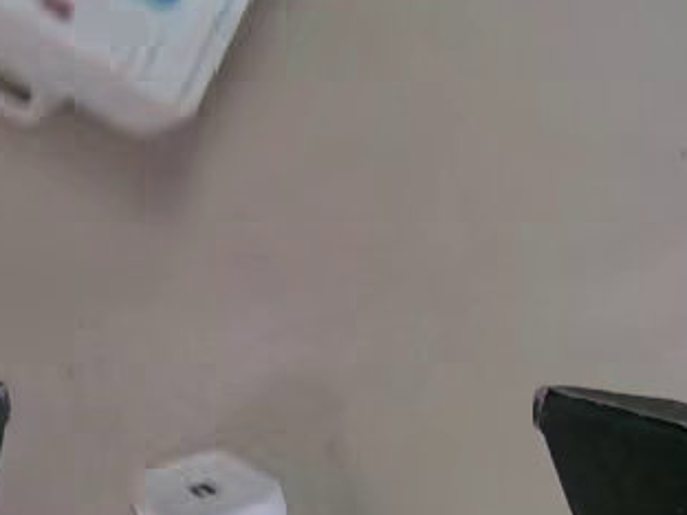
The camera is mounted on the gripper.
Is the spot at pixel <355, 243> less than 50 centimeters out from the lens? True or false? True.
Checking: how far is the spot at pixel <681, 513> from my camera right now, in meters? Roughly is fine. It's roughly 0.08 meters from the lens.
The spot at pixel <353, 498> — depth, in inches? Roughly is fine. That's 8 inches.
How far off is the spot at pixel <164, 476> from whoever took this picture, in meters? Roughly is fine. Maybe 0.19 meters.
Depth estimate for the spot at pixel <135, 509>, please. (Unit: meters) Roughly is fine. Somewhere near 0.18 meters.
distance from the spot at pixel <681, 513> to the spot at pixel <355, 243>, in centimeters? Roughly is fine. It's about 14 centimeters.
